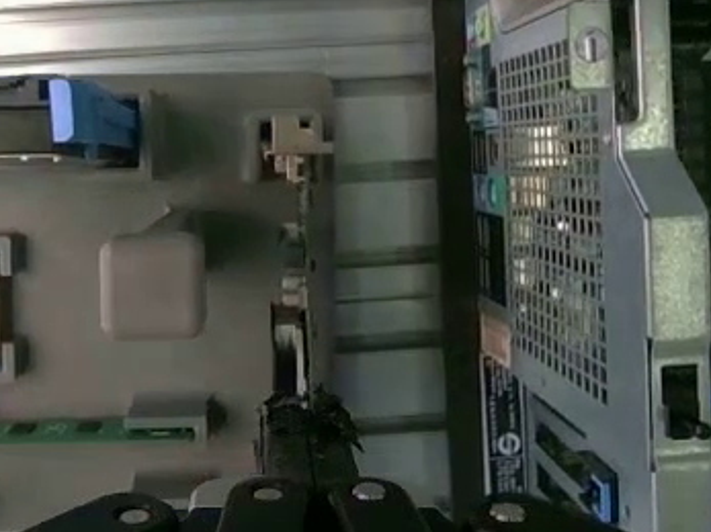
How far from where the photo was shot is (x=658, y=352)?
223 millimetres

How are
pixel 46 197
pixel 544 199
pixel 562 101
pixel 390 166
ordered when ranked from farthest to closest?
pixel 390 166 → pixel 46 197 → pixel 544 199 → pixel 562 101

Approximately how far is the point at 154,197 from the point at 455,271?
139 millimetres

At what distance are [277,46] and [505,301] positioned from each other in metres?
0.151

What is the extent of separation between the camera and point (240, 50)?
360mm

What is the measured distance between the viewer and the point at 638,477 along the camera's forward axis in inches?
9.26

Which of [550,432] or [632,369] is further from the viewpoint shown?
[550,432]

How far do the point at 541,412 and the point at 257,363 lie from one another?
12.6 centimetres

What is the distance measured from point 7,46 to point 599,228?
26.5 cm

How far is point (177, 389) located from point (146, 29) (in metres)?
0.166

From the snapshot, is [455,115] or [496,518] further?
[455,115]

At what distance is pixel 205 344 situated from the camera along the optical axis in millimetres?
371

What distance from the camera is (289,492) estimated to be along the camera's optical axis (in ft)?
0.367

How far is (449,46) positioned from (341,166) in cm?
7.3

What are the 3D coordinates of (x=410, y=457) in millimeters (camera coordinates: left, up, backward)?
(-25, -89, -395)

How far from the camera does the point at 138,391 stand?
14.51 inches

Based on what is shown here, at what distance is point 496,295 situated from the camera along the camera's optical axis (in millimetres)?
345

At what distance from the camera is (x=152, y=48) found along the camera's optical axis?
35.5 centimetres

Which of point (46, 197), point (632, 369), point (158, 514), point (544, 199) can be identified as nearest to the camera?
point (158, 514)

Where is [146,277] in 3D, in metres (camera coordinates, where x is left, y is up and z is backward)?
(0.059, -0.003, -0.224)

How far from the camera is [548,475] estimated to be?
0.359m

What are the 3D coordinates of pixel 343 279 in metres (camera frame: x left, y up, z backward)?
(0.006, -0.006, -0.382)

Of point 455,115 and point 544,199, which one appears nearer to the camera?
point 544,199
